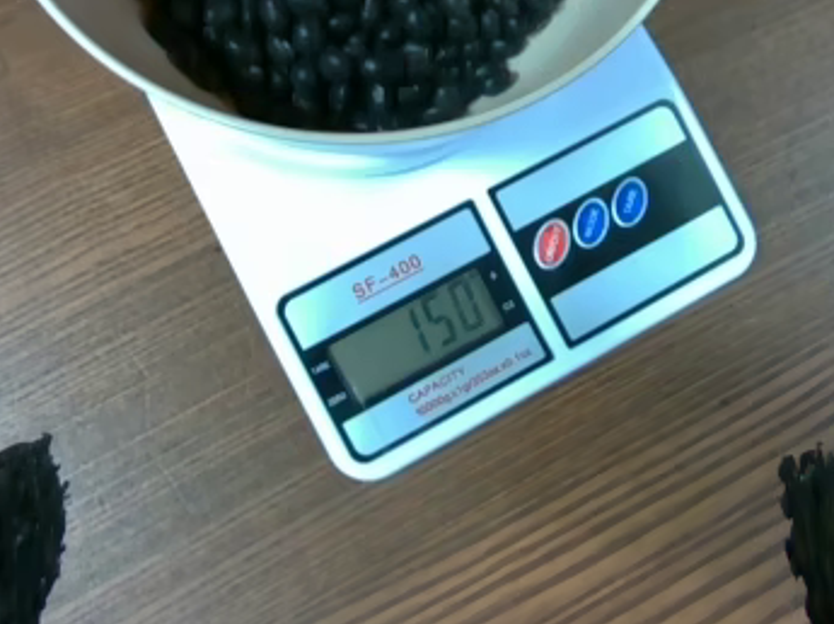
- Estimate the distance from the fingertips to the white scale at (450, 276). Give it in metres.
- Around 0.148 meters, I'd say.
